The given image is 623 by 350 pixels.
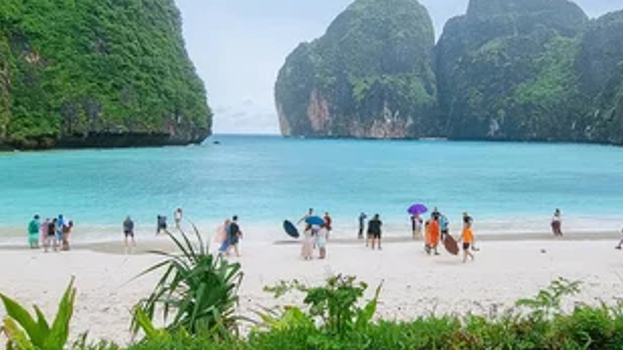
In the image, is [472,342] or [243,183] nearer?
[472,342]

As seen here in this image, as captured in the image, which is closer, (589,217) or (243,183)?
(589,217)

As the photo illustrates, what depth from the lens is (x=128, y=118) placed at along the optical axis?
79972mm

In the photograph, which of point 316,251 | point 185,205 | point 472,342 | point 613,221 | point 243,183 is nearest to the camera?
point 472,342

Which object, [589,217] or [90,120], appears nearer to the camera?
[589,217]

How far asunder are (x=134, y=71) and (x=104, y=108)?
348 inches

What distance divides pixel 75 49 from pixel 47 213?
201 feet

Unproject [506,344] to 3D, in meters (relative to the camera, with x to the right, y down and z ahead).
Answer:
(1.11, 0.95, 2.89)

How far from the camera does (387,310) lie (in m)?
9.69

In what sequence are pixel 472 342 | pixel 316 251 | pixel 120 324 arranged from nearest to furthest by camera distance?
pixel 472 342 → pixel 120 324 → pixel 316 251

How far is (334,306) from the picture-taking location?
308cm

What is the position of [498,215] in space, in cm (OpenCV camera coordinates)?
(918, 195, 2439)

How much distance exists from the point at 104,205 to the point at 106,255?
1209 cm

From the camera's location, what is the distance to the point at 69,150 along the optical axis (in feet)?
260

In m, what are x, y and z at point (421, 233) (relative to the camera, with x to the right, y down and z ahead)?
(4.45, 2.26, 20.30)

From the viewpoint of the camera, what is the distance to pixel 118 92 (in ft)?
264

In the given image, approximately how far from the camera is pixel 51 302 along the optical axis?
1143cm

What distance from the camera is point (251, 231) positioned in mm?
21803

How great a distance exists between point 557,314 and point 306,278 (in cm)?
1059

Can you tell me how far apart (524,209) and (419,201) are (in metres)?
6.00

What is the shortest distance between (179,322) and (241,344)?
1.71 metres

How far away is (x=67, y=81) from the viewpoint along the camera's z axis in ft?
249

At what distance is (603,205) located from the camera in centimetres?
2652
